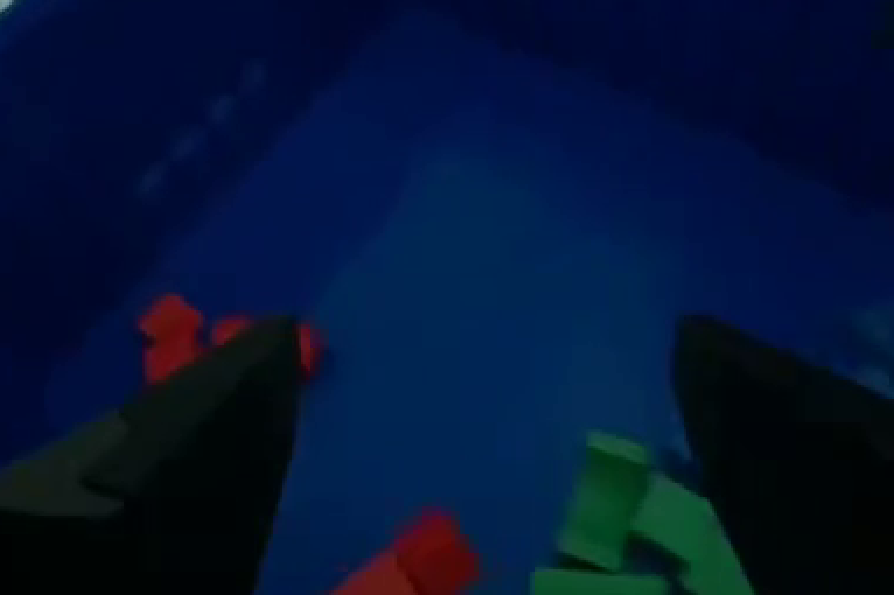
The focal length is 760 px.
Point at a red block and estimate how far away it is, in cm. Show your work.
Location: (435, 556)
Edges: (409, 577), (466, 541)
Size in the image = √((466 - 409)² + (577 - 541)²) = 67 px
Physical size ≈ 3.3 cm
Depth = focal length × physical size / size in the image = 760 × 3.3 / 67 = 37.4 cm
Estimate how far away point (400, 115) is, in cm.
53.6
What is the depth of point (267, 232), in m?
0.505
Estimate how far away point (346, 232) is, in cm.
49.6
